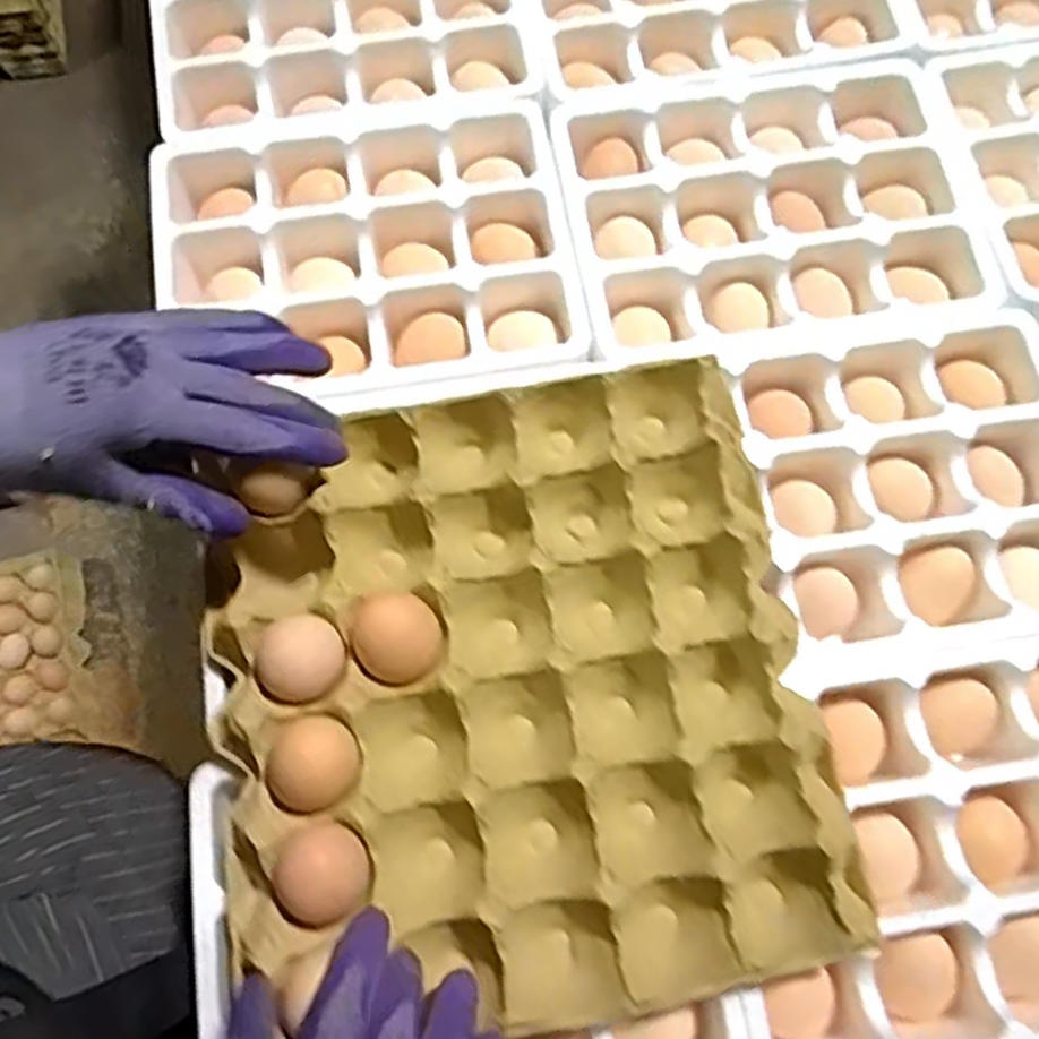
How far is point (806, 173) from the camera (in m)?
0.521
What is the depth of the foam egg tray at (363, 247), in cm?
53.0
